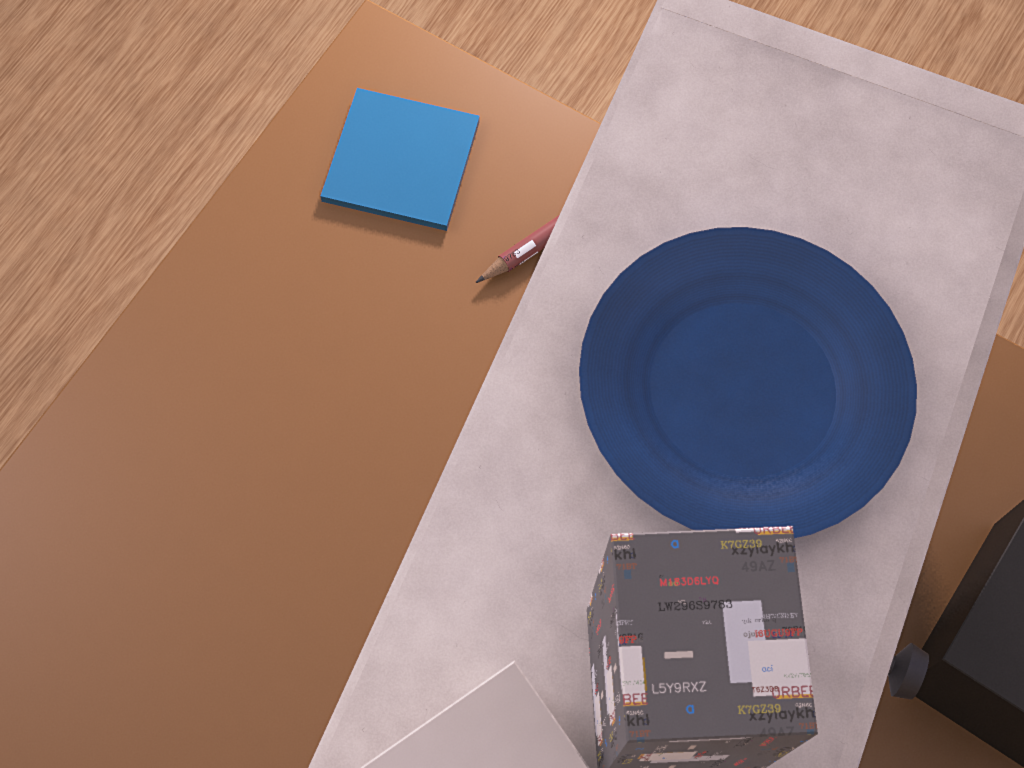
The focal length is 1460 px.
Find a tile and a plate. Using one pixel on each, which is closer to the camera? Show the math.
Tile: at (401, 159), depth ≈ 109.6 cm
Plate: at (748, 382), depth ≈ 66.6 cm
Comparison: 66.6 < 109.6
Answer: plate
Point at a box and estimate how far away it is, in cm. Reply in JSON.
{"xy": [699, 650], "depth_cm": 50.2}
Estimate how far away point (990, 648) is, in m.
0.88
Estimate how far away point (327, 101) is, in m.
1.12
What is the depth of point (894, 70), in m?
0.73
